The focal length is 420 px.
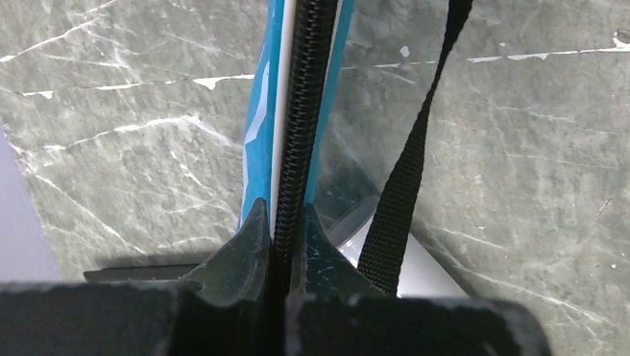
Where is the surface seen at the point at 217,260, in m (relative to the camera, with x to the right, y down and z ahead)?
(-0.022, 0.018, 0.092)

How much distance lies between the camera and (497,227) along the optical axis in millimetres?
310

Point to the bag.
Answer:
(257, 120)

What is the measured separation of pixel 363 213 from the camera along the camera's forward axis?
307 millimetres

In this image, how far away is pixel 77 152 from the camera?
0.428 meters

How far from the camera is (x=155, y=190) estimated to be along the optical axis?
412 millimetres

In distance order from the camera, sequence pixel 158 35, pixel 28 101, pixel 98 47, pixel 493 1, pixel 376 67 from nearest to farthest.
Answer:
pixel 493 1 < pixel 376 67 < pixel 158 35 < pixel 98 47 < pixel 28 101

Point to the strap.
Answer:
[416,150]

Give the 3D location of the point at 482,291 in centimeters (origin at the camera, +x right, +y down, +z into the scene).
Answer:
(13.3, 9.0, 33.5)

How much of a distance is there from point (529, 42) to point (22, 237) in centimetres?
55.6

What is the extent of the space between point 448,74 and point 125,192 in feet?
1.098

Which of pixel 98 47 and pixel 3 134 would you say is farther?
pixel 3 134

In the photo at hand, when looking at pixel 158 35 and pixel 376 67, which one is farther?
pixel 158 35

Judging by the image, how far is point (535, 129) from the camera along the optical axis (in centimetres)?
27.3

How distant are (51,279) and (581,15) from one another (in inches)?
24.05

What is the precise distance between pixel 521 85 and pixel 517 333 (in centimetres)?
27.0

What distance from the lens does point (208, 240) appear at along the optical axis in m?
0.414

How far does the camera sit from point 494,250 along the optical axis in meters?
0.318

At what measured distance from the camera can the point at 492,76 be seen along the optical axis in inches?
10.59
